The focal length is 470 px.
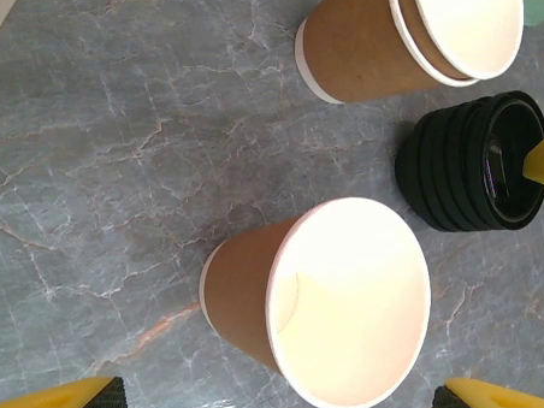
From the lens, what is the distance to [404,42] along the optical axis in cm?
22.4

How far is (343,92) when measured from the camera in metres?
0.289

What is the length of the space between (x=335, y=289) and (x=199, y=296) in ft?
0.238

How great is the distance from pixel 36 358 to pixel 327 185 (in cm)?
19.1

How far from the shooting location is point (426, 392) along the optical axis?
0.346m

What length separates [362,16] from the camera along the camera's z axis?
0.239 metres

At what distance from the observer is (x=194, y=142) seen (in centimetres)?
25.9

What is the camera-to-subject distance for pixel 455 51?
22.0 cm

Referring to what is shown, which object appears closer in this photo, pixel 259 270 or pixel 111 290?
pixel 259 270

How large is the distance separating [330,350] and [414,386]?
15.2 cm

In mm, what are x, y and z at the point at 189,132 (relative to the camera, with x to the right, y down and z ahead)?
(-44, -38, 258)

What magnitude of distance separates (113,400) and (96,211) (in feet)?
0.507

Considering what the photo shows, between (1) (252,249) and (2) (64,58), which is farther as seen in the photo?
(2) (64,58)

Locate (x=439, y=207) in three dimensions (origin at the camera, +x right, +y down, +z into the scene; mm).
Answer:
(111, 3, 313)

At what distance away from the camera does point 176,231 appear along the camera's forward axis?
0.817 feet

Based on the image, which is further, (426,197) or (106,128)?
(426,197)

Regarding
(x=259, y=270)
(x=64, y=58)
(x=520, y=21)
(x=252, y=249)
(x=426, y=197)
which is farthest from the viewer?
(x=426, y=197)

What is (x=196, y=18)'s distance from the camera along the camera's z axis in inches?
10.47

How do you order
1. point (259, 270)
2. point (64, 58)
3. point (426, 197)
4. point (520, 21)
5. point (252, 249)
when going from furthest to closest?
point (426, 197) > point (520, 21) > point (64, 58) > point (252, 249) > point (259, 270)

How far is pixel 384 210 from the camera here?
0.669 feet

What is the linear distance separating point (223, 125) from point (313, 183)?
70mm

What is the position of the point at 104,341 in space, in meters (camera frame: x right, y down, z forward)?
(-0.081, 0.066, 0.224)

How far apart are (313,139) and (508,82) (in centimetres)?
24.5
